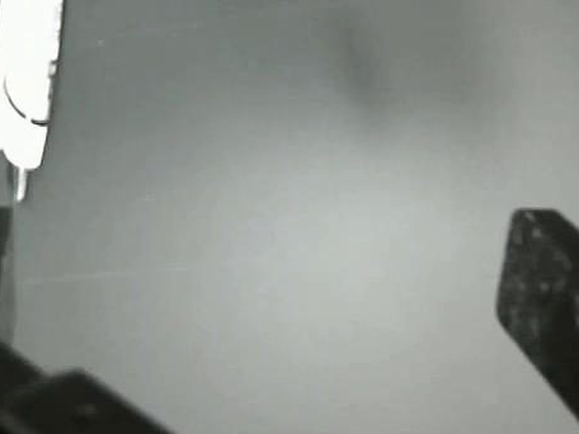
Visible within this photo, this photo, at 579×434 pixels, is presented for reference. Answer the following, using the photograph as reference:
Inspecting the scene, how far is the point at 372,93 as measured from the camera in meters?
0.242

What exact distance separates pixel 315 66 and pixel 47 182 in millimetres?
75

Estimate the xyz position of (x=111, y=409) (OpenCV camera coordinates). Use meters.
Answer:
(-0.018, 0.019, 0.094)

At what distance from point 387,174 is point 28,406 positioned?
0.553 feet

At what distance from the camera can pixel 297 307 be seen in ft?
0.850

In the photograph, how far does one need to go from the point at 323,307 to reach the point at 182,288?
3.8 cm

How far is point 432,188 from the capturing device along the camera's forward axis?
253 mm

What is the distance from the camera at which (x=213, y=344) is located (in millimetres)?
260

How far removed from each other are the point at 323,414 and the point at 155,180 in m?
0.082

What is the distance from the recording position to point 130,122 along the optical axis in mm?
235

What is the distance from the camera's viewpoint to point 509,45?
0.243 m

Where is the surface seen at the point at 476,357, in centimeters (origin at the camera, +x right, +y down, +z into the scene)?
(4.8, 3.7, 27.0)

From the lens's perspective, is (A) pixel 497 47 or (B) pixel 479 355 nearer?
(A) pixel 497 47

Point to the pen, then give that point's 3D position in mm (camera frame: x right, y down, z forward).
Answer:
[37, 15], at (-61, -50, 221)

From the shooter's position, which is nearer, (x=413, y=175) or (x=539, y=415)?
(x=413, y=175)

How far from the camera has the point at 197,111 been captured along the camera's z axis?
0.777 feet

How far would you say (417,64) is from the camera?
241 mm
